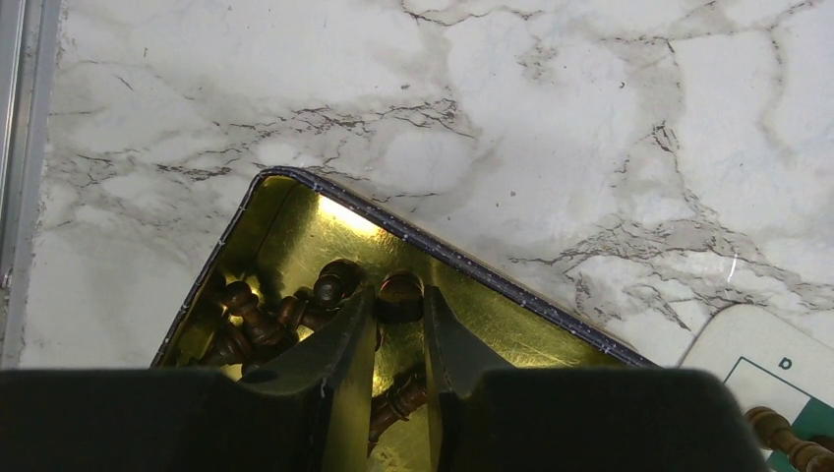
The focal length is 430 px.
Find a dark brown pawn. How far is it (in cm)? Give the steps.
Pixel: (403, 397)
Edge pixels: (380, 395), (402, 420)
Apparent size = √((402 − 380)² + (420 − 395)²) = 33 px
Actual size ≈ 1.3 cm
Depth = focal length × actual size / apparent size = 430 × 1.3 / 33 = 16.9 cm
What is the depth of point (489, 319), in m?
0.179
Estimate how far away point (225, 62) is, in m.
0.171
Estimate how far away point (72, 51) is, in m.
0.171
